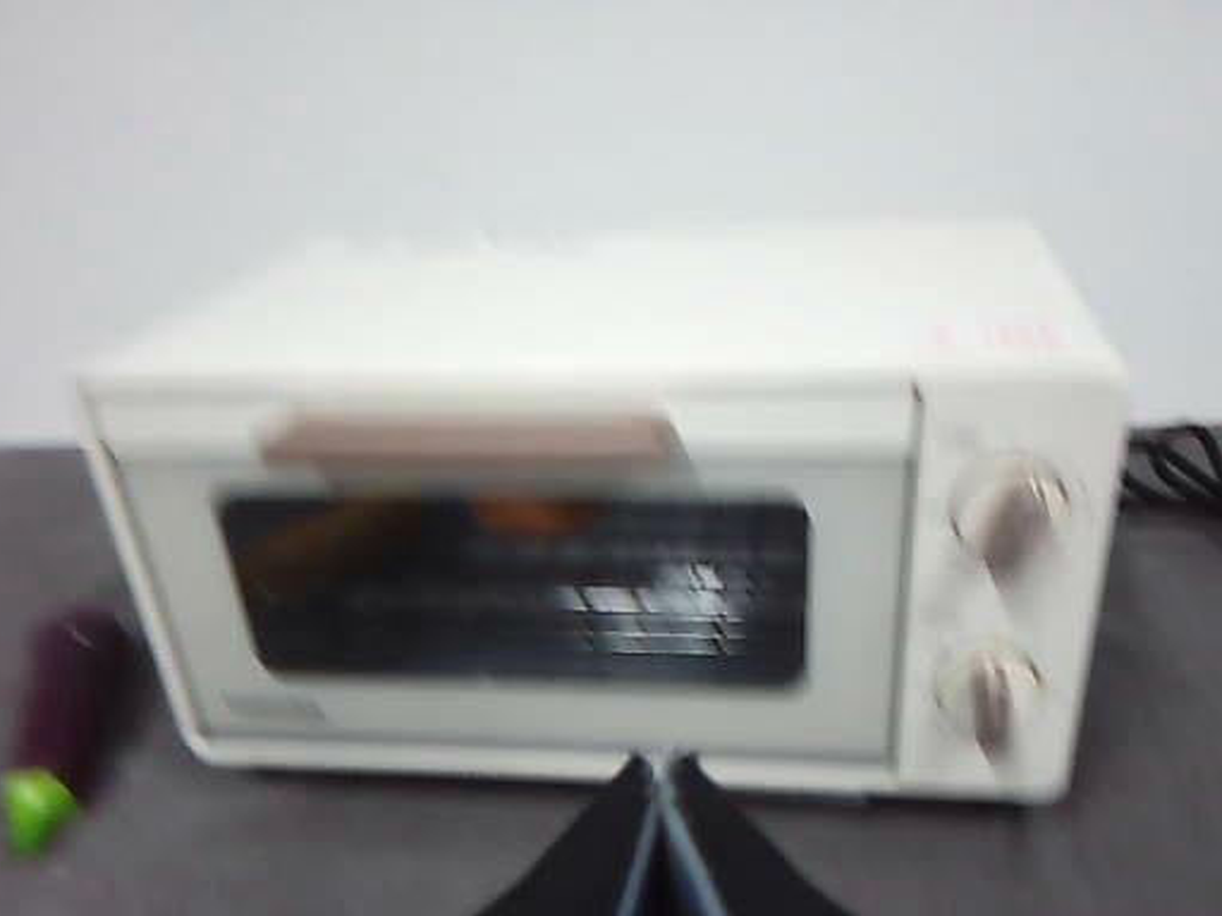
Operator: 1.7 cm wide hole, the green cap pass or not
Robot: no
